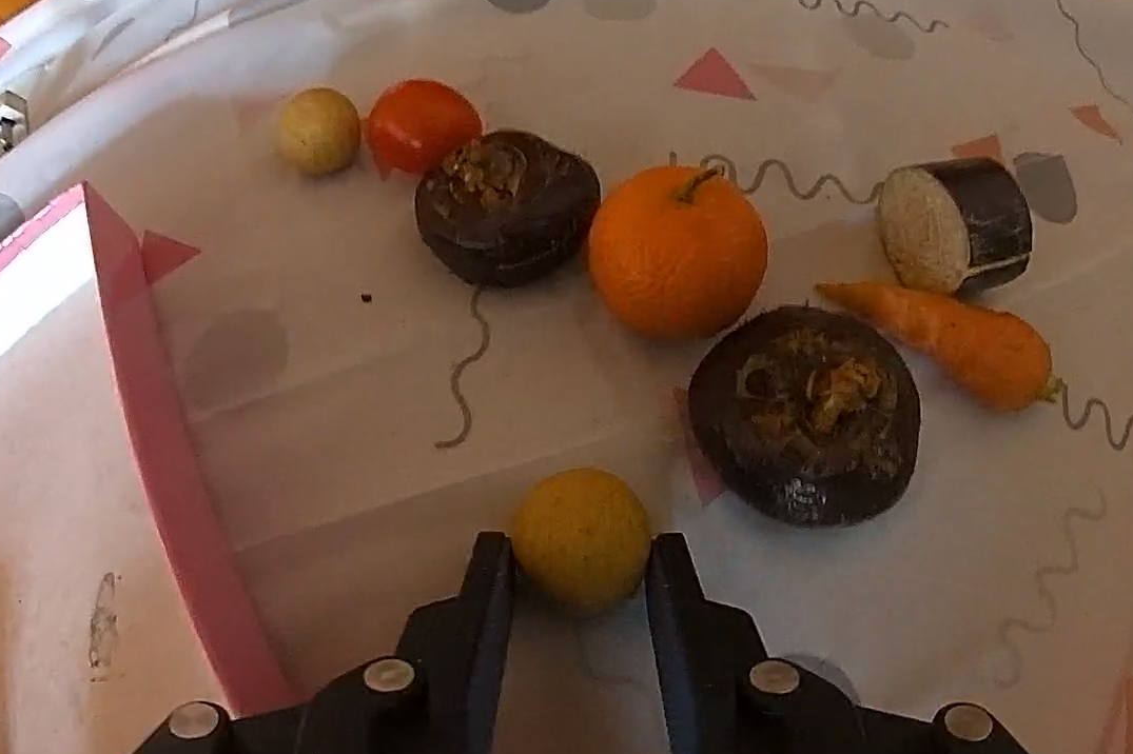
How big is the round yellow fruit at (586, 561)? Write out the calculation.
Physical size ~ 2.7 cm
Endpoints: (564, 471), (600, 613)
Apparent size = sqrt((600 - 564)**2 + (613 - 471)**2) = 146 px
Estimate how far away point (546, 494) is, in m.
0.115
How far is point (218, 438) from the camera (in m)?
0.137
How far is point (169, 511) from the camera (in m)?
0.102
